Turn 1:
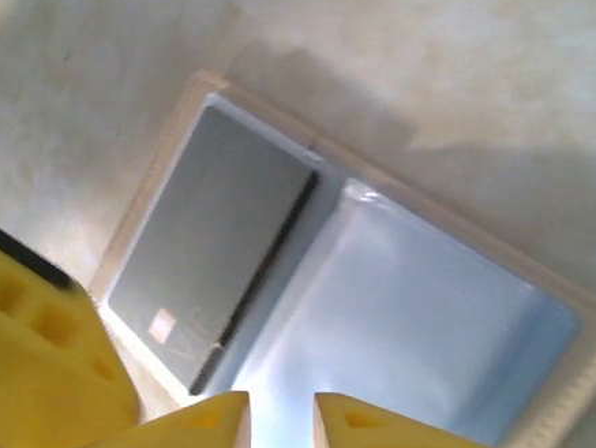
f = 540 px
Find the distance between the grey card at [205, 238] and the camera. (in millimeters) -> ~194 millimetres
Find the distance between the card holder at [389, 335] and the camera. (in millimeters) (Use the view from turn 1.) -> ~149 millimetres
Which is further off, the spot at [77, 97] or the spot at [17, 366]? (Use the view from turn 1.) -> The spot at [77, 97]
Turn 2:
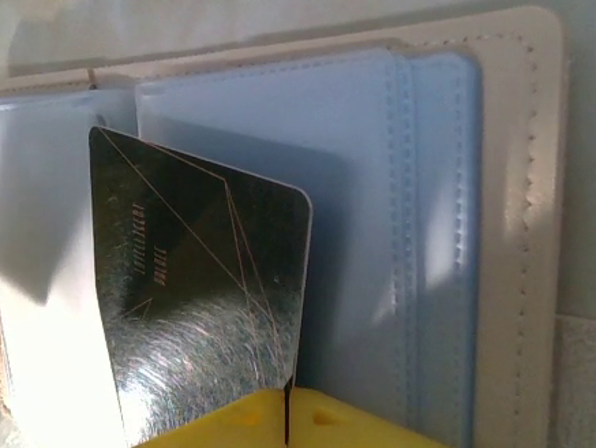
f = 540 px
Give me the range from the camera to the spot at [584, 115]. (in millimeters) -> ~73 millimetres
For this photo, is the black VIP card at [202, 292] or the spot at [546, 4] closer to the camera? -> The spot at [546, 4]
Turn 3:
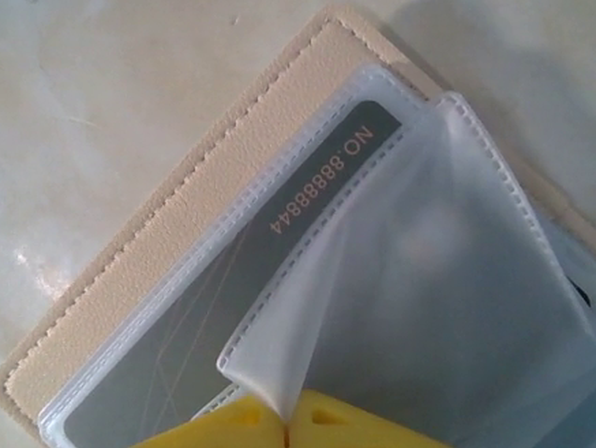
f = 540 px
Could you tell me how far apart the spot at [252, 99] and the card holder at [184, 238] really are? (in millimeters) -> ~32 millimetres
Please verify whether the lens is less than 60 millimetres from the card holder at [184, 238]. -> Nope
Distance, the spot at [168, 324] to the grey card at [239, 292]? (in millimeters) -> ~17 millimetres
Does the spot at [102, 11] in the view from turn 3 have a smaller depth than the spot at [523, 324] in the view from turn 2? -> Nope
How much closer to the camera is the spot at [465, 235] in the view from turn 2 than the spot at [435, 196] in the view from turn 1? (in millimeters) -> 74 millimetres
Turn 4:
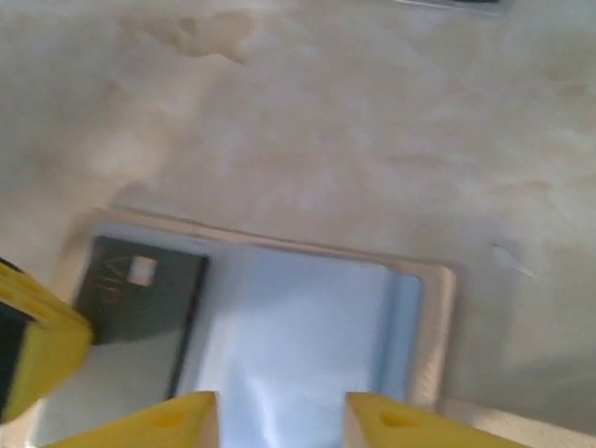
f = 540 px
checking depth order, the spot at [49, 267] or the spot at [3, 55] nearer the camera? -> The spot at [49, 267]
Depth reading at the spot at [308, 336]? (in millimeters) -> ~188 millimetres
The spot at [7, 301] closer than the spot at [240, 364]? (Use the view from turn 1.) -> Yep
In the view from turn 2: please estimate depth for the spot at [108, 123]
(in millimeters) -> ~113 millimetres
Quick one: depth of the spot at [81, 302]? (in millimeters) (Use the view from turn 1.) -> ~124 millimetres
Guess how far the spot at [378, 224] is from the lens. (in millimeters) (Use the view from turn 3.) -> ~92 millimetres
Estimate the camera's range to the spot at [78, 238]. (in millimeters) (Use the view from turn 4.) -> ~234 millimetres
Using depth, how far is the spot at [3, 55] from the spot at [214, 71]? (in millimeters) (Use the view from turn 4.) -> ~130 millimetres
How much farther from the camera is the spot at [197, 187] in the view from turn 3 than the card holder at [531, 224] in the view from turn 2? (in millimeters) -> 32 millimetres
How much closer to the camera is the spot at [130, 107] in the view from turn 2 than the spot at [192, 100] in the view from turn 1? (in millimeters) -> 96 millimetres
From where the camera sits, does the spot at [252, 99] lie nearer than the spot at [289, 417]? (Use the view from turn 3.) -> Nope
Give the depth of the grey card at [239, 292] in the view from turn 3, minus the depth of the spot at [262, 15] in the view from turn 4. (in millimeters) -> -144 millimetres
